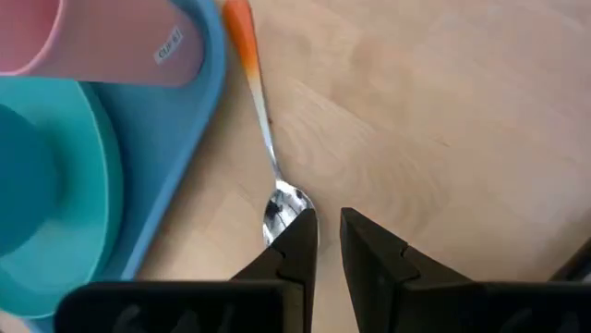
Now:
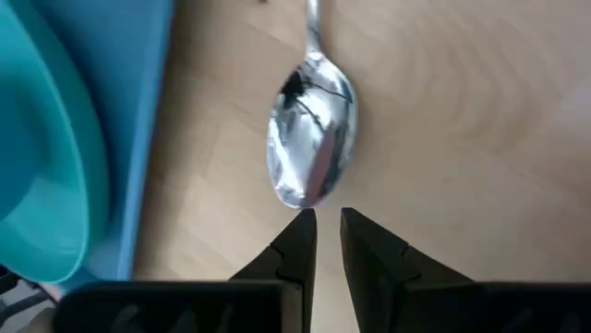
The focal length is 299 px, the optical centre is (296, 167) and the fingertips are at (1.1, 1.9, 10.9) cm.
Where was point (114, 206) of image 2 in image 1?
[115, 253]
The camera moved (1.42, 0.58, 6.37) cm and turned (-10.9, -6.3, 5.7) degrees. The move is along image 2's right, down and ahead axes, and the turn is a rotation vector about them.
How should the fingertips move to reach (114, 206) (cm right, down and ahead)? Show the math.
Match in image 1: (115, 253)
Lens distortion: small
With the camera's turn undone = (115, 253) rotated by (10.9, 6.3, -5.7) degrees = (169, 205)
Shift in x = 169 - 114 = 55 px
Pixels from centre = 169 - 296 = -127 px
Depth = (focal length * move right - pixels from centre * move ahead) / shift = (299 * 1.42 - (-127) * 6.37) / 55 = (424.58 - (-808.99)) / 55 = 1233.57 / 55 = 22.4 cm
Right of the camera ~ -13.8 cm
Down from the camera ~ 2.9 cm
From the fingertips = (right, down, depth) - fingertips = (-13.8, 2.9, 22.4) - (1.1, 1.9, 10.9) = (-14.9, 1.0, 11.5) cm
Between the fingers? no
